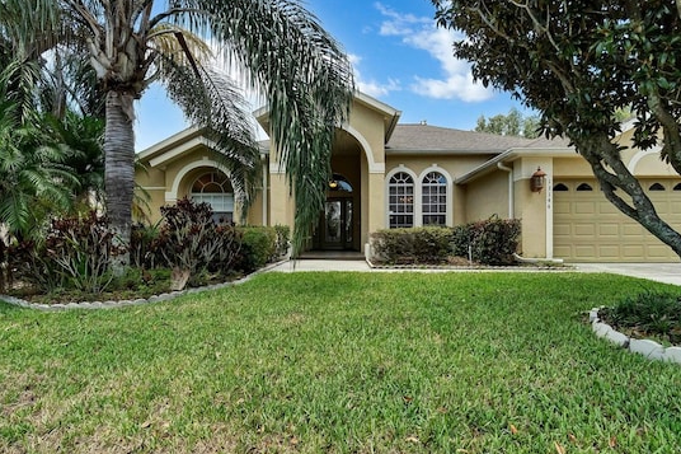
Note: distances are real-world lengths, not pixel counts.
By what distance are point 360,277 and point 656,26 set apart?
21.5ft

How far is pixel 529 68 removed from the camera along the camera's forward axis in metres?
5.30

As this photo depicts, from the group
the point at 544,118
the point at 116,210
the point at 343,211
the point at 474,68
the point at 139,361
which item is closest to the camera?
the point at 139,361

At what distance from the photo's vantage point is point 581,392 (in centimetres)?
302

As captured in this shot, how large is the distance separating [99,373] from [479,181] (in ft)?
44.6

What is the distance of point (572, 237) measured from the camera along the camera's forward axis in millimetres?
12366

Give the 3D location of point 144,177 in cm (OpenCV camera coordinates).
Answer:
(-781, -195, 1572)

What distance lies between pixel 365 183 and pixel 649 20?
10.6 meters

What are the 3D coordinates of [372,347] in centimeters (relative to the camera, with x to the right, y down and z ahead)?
(35, 129, 411)

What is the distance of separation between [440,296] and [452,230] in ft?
19.0

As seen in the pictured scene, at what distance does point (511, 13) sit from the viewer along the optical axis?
495cm

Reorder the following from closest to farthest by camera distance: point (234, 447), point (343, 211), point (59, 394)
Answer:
point (234, 447), point (59, 394), point (343, 211)

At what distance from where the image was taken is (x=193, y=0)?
6.74m

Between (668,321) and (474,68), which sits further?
(474,68)

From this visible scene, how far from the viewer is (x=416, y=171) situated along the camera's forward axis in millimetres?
15125

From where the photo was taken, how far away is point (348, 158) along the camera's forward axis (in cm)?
1729

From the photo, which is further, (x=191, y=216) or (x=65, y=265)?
(x=191, y=216)

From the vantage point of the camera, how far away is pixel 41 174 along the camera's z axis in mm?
6824

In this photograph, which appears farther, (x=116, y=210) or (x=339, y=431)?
(x=116, y=210)

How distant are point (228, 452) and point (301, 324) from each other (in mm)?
2693

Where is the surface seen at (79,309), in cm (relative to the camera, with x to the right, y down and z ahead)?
(-414, 132, 621)

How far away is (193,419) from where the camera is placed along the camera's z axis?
9.04 feet

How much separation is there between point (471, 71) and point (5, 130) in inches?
309
